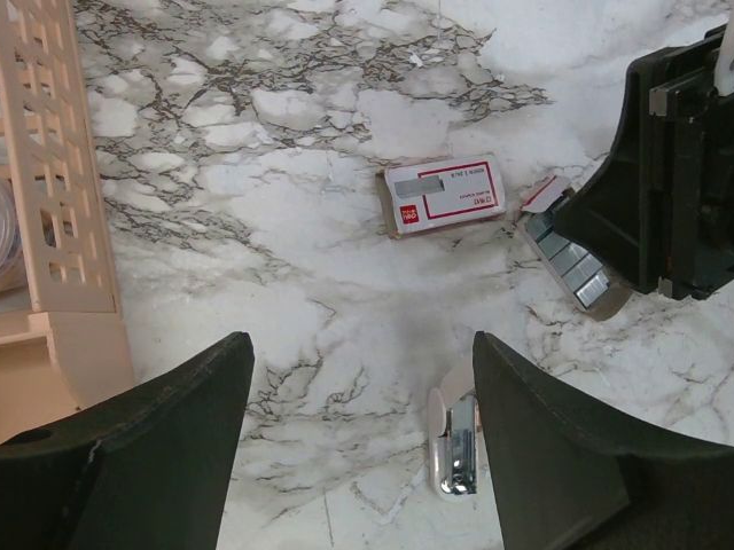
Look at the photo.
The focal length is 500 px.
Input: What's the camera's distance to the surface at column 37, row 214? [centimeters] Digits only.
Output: 17.9
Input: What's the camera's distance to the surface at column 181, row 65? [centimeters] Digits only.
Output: 27.3
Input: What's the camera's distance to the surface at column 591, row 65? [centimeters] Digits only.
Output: 32.2
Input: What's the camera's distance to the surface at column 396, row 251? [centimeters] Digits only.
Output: 28.8
